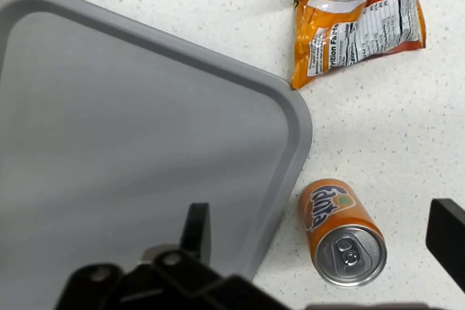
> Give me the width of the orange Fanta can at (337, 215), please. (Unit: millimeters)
Around 50 mm
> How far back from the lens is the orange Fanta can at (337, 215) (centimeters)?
Around 30.8 cm
